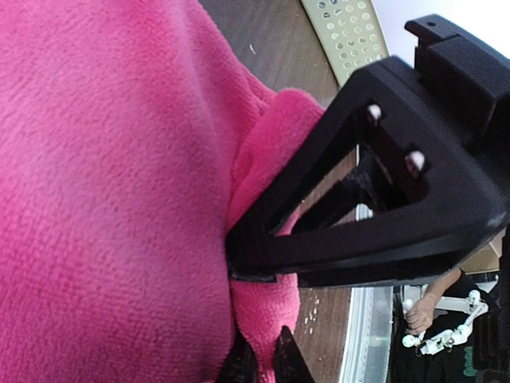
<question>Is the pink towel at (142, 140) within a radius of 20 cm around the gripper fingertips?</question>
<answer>Yes</answer>
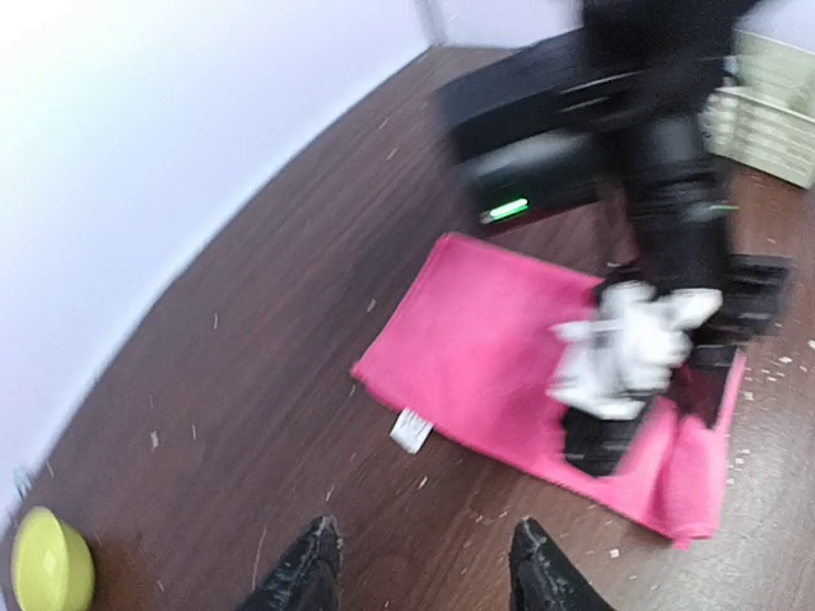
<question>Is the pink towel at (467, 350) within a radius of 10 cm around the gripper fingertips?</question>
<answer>No</answer>
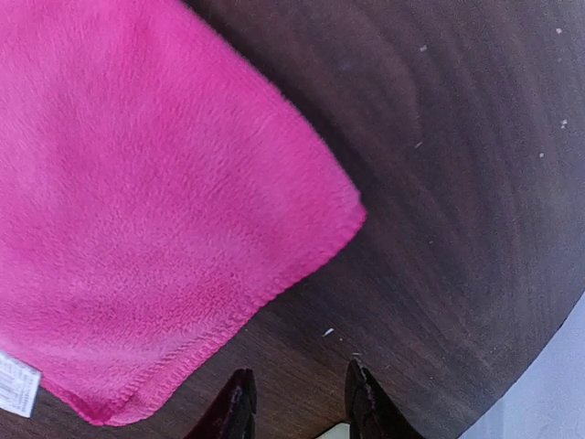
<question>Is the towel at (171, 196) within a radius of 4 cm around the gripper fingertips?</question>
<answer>No</answer>
